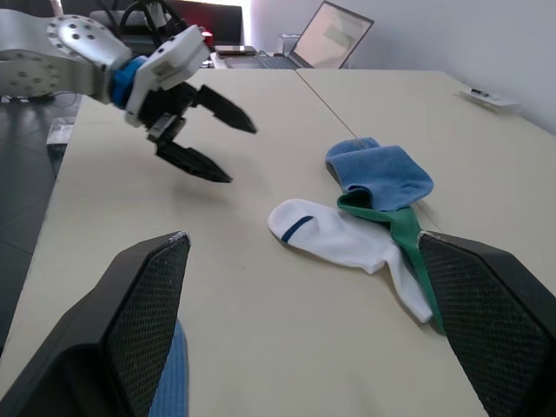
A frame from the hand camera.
Q: How far does point (532, 353) lie from the point of view of this shot, in mm? A rough figure will do.
A: Around 60mm.
Q: Of the two, point (375, 394) and point (72, 167), which is closest to the camera?
A: It looks like point (375, 394) is nearer.
Q: Measure point (532, 353) to point (321, 83), straight line. In mm, please. A rough figure will do.
A: roughly 677mm
Q: Is point (321, 83) out past 1000mm from the camera? Answer yes or no.
A: no
Q: In terms of distance from the camera, does point (307, 175) exceed point (207, 325)? Answer yes or no.
A: yes
